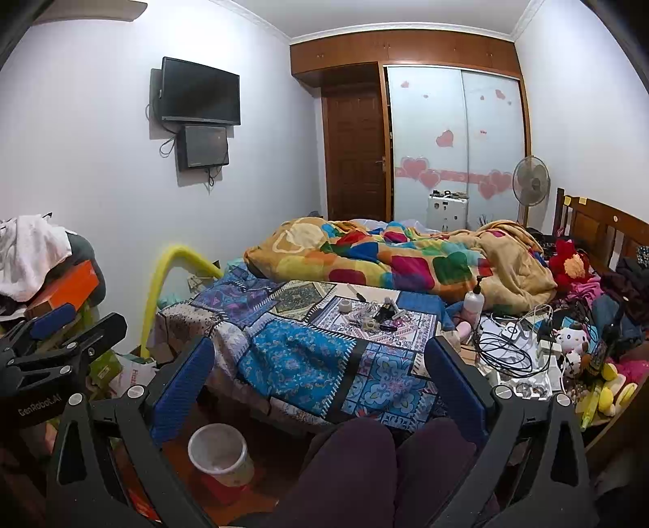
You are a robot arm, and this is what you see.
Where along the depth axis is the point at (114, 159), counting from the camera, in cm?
About 86.4 cm
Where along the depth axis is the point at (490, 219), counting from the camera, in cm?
About 206.1 cm
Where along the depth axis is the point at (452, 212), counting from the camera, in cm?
About 187.8 cm
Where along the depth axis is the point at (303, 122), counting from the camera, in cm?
About 266.3 cm
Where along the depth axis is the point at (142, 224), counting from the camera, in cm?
About 111.1 cm
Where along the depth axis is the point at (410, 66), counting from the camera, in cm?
About 177.3 cm
